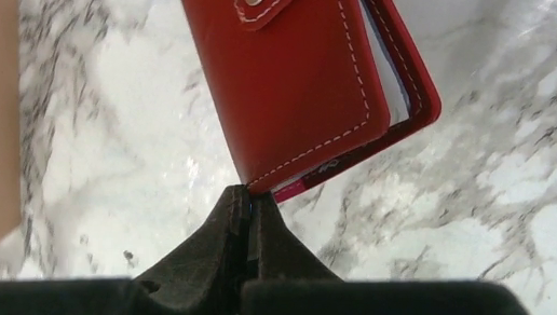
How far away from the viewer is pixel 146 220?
0.248m

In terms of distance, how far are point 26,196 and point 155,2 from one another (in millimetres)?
142

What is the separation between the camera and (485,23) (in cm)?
17.3

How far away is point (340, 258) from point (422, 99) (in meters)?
0.124

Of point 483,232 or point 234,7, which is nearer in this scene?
point 234,7

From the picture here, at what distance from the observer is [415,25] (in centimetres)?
17.9

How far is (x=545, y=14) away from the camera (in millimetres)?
168

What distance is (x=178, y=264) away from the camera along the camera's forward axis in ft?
0.282

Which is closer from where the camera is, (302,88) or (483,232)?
(302,88)

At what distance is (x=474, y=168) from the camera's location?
197mm

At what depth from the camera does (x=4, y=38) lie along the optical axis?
214mm

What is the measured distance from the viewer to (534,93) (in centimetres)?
17.9

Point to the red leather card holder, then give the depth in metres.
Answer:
(295, 39), 0.127 metres

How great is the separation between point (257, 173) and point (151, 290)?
0.226ft

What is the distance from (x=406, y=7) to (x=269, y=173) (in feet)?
0.300

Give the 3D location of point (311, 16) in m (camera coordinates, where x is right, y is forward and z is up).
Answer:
(0.009, 0.123, 0.038)

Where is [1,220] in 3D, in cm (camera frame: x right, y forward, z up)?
(-15.3, 25.5, -3.5)
